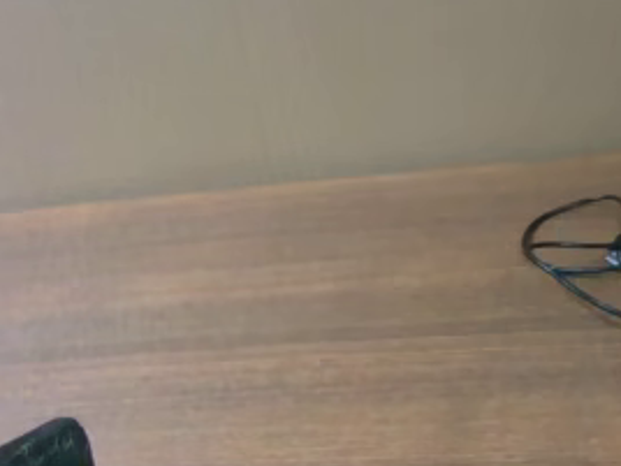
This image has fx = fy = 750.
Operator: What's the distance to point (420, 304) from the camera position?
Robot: 0.460 m
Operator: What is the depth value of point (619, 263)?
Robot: 0.439 m
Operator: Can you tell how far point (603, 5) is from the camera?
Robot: 0.544 m
